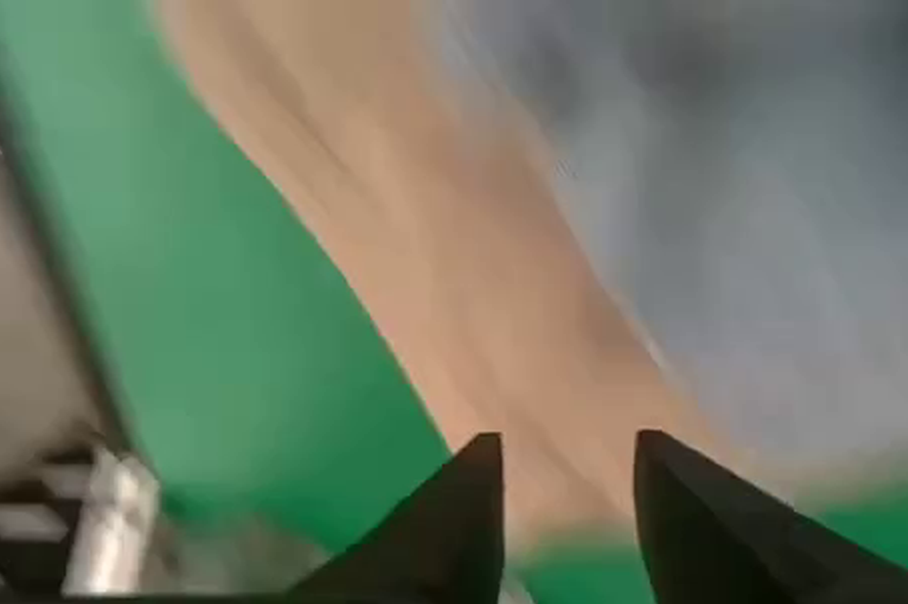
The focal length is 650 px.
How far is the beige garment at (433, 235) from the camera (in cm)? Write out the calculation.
Actual size: about 7.7 cm
Endpoints: (354, 291), (533, 166)
Size in pixels = sqrt((533 - 354)^2 + (291 - 166)^2) = 218 px
Distance from the camera = focal length * actual size / size in pixels = 650 * 7.7 / 218 = 23.0 cm
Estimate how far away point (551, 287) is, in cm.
21.6
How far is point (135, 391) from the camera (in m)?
0.268
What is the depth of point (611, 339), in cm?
22.0
